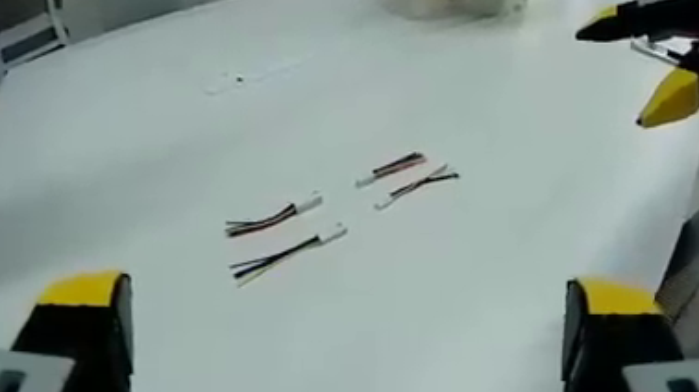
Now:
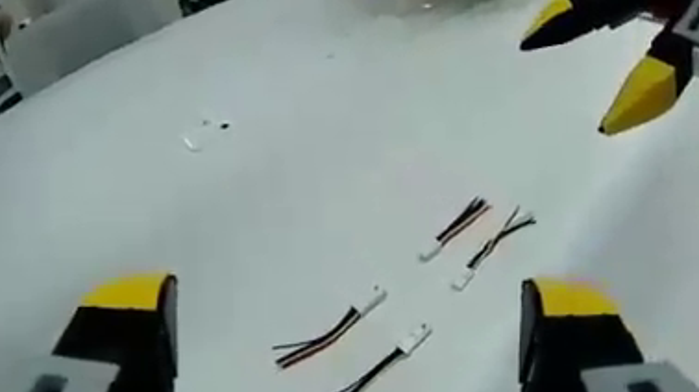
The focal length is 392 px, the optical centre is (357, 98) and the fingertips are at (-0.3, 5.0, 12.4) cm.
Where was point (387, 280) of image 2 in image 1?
[325, 191]
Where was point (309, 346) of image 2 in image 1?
[253, 225]
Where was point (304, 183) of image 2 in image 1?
[288, 125]
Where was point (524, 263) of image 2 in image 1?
[438, 202]
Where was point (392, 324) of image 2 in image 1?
[319, 221]
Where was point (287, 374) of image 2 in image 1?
[230, 240]
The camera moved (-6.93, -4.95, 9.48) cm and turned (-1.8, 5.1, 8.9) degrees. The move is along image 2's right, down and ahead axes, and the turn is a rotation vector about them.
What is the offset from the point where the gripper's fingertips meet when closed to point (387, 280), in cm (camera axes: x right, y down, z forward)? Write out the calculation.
In image 1: (325, 191)
Lens distortion: too large to triangulate
Depth by eye ≈ 26.4 cm
Right of the camera ≈ 2.1 cm
Down from the camera ≈ 13.3 cm
From the fingertips = (right, down, depth) − fingertips = (2.1, 13.3, 26.4) − (-0.3, 5.0, 12.4) = (2.4, 8.3, 14.0) cm
Would closing now pinch that exact spot? no
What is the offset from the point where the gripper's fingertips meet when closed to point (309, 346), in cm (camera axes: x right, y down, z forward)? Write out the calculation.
In image 1: (253, 225)
Lens distortion: too large to triangulate
Depth by eye ≈ 22.2 cm
Right of the camera ≈ -3.2 cm
Down from the camera ≈ 16.6 cm
From the fingertips = (right, down, depth) − fingertips = (-3.2, 16.6, 22.2) − (-0.3, 5.0, 12.4) = (-2.9, 11.6, 9.8) cm
Would closing now pinch that exact spot? no
